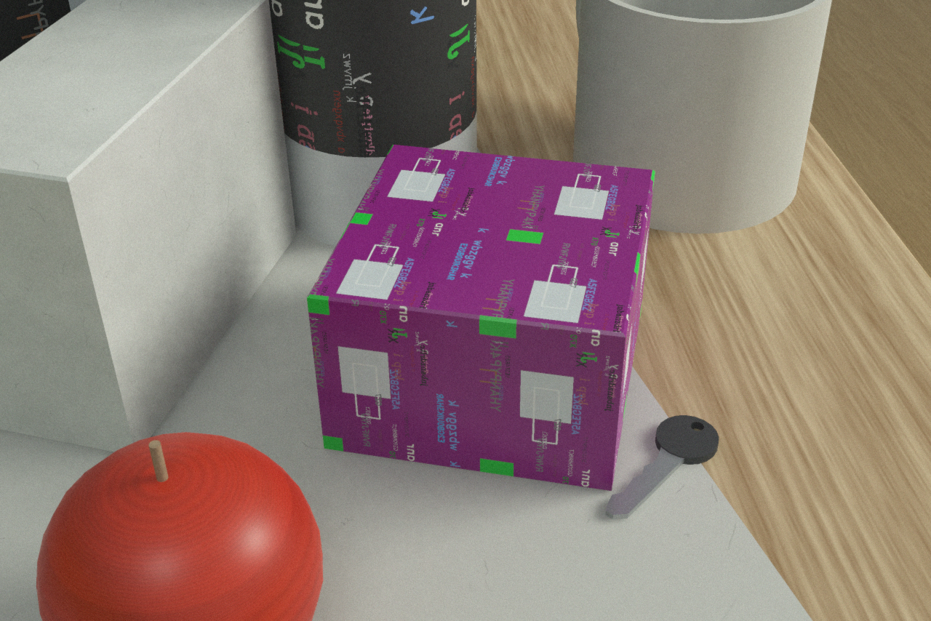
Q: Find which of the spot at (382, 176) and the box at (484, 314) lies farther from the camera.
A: the spot at (382, 176)
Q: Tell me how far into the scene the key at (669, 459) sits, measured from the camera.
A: 13.3 in
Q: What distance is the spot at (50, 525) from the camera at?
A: 10.2 in
